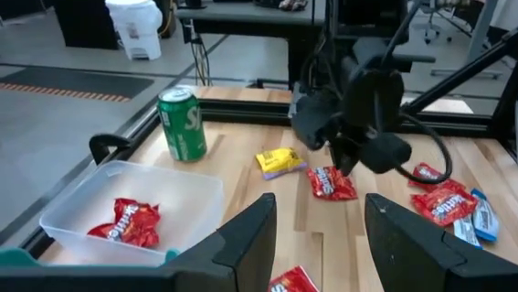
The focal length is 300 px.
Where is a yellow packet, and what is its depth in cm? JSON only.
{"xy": [280, 159], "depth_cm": 52.0}
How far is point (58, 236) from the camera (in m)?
0.331
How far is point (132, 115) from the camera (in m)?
2.362
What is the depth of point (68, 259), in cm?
36.6
